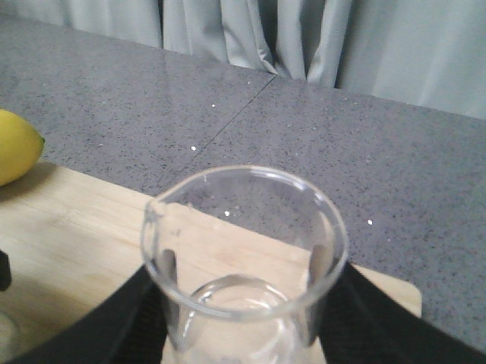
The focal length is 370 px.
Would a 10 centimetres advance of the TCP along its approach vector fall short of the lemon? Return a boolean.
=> true
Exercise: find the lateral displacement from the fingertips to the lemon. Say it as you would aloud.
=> left: sixteen centimetres
